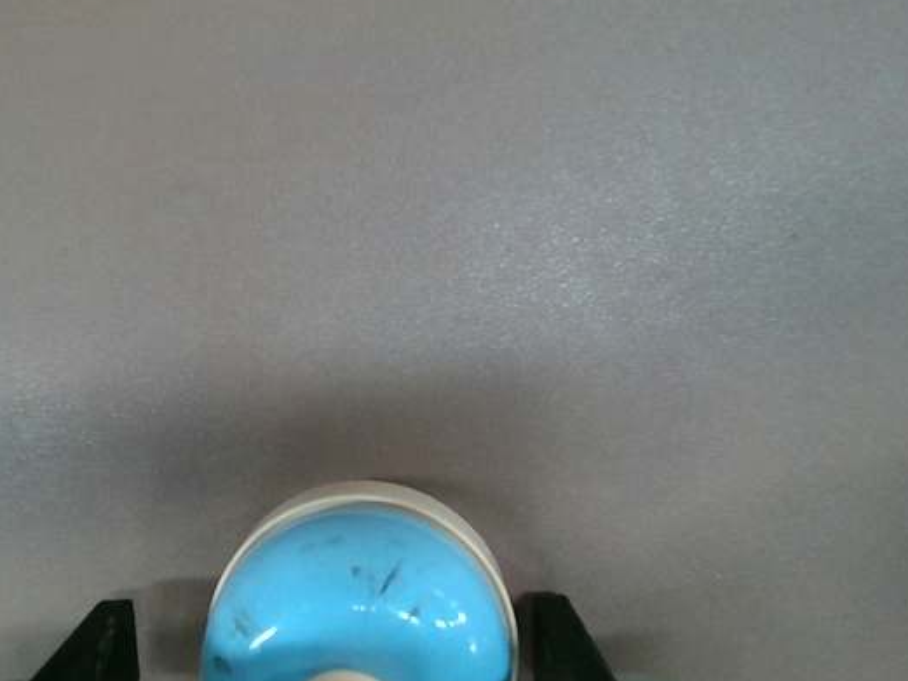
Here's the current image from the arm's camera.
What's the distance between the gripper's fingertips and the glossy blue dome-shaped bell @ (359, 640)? ~2.3 inches
